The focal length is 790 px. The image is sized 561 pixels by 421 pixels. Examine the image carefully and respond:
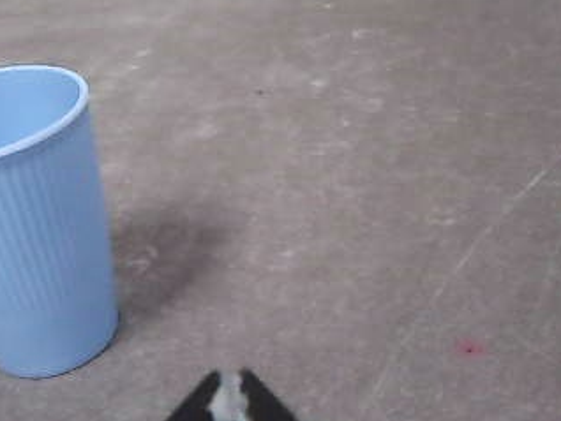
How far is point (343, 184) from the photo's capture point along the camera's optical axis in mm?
411

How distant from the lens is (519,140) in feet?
1.388

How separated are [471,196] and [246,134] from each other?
0.148 m

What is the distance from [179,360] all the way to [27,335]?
0.061m

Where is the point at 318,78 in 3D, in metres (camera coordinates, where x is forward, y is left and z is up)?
(0.526, -0.025, 0.087)

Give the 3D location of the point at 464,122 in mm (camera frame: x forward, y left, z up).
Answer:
(446, -101, 48)

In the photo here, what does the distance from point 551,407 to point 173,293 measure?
0.162 metres

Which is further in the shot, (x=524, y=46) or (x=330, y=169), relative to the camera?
(x=524, y=46)

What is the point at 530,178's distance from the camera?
15.40 inches

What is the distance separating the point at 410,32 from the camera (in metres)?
0.566

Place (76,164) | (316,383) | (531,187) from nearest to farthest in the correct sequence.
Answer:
(76,164) → (316,383) → (531,187)

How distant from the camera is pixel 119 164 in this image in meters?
0.463

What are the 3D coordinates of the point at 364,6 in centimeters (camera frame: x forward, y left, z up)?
(62.4, -6.4, 15.7)

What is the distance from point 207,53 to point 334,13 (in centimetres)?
10.7

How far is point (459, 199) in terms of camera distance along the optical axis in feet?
1.263

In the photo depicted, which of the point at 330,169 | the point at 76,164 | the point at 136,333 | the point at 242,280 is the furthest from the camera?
the point at 330,169

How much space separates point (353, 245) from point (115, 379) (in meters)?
0.124

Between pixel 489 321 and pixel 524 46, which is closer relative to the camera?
pixel 489 321

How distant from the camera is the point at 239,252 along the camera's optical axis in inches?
14.68

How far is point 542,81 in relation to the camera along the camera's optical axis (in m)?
0.474

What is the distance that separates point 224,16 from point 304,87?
0.544 feet

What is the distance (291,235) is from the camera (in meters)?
0.379

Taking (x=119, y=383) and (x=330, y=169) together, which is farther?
(x=330, y=169)
